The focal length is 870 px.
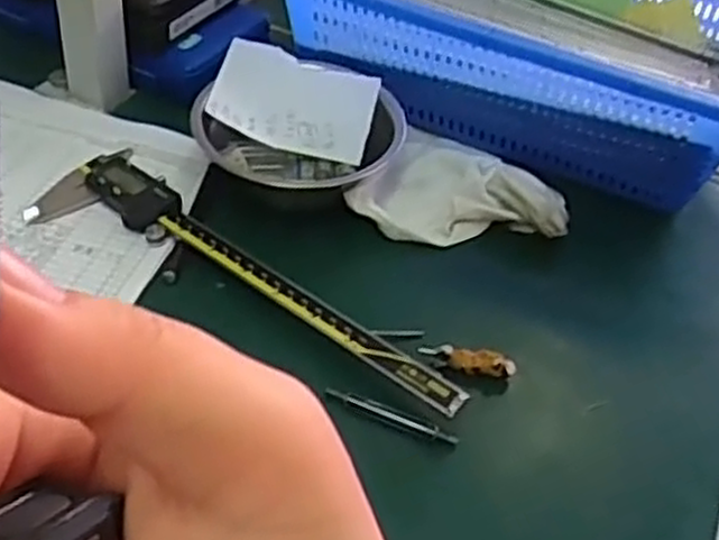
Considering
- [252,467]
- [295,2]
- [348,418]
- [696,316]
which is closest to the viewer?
[252,467]

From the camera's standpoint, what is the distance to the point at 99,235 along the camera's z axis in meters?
0.504

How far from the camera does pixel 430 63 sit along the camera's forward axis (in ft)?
1.805

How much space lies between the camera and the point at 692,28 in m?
0.641

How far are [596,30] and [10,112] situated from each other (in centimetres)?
41.1

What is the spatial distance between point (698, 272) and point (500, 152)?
0.143 meters

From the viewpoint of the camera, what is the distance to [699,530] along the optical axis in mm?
407

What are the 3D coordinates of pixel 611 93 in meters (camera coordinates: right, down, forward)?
(0.146, -0.102, 0.505)

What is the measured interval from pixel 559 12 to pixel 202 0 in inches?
10.17

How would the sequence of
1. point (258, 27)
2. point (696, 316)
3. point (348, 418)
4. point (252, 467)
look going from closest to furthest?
point (252, 467)
point (348, 418)
point (696, 316)
point (258, 27)

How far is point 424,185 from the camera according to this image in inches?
21.26

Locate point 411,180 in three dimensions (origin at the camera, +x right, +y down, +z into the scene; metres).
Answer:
(0.032, -0.056, 0.545)

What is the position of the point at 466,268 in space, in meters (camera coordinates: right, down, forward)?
(0.064, -0.001, 0.525)

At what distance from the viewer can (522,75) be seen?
0.521 m

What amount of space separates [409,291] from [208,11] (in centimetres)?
25.2

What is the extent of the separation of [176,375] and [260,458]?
0.017 m

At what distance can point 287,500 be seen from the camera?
12.5 cm

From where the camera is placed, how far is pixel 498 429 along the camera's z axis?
44.0cm

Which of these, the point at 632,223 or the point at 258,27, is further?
the point at 258,27

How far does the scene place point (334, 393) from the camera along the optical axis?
0.442 metres

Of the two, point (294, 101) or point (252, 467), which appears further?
point (294, 101)

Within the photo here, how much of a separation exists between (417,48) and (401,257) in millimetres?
134
